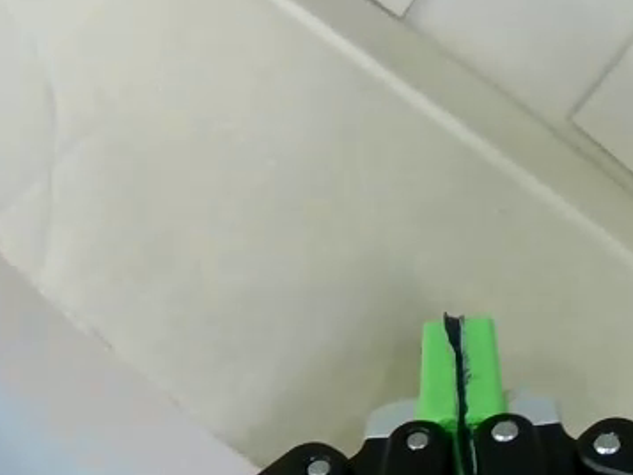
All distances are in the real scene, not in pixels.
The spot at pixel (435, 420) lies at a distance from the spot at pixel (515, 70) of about 22.1 cm.
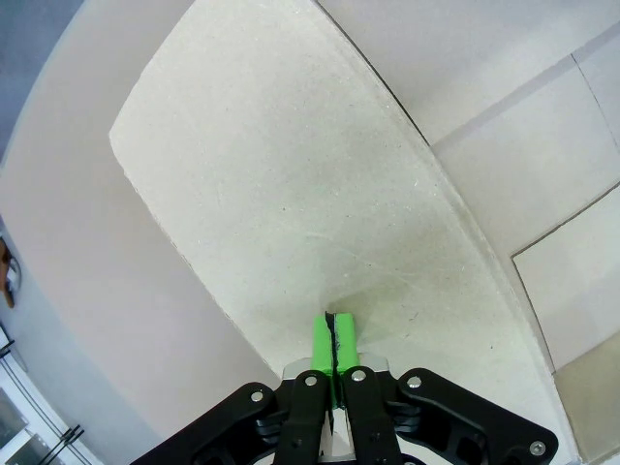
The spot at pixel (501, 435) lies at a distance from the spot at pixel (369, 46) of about 20.9 cm.
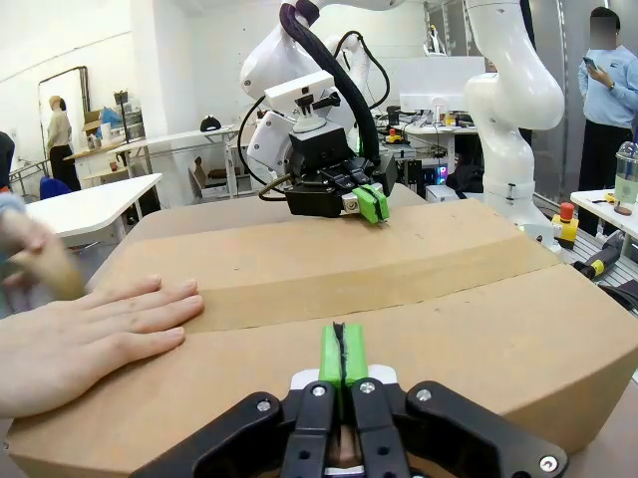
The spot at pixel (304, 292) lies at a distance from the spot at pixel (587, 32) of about 358.3 cm.
